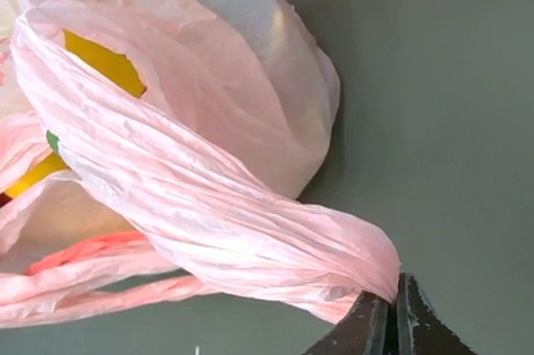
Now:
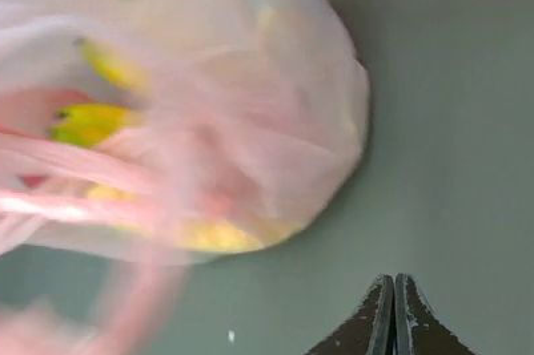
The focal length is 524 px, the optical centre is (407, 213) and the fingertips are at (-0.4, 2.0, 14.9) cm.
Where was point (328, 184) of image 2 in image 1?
[295, 183]
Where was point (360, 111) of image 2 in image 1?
[327, 104]
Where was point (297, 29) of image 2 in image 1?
[249, 23]
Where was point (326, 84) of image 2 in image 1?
[288, 78]
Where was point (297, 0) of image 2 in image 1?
out of view
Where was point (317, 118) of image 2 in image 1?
[284, 113]
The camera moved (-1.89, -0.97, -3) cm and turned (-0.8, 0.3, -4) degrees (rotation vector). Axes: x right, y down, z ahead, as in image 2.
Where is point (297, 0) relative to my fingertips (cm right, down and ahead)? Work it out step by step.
Match in image 1: out of view, so can't triangulate
Depth ≈ 33.0 cm
Right of the camera = (x - centre x) * depth / focal length = (297 - 407) * 33.0 / 524 = -6.9 cm
Down from the camera = (y - centre y) * depth / focal length = (0 - 213) * 33.0 / 524 = -13.4 cm
Offset = (right, down, depth) - fingertips = (-6.9, -13.4, 33.0) - (-0.4, 2.0, 14.9) = (-6.5, -15.4, 18.1) cm
If I closed now, would that point be between the fingertips? no
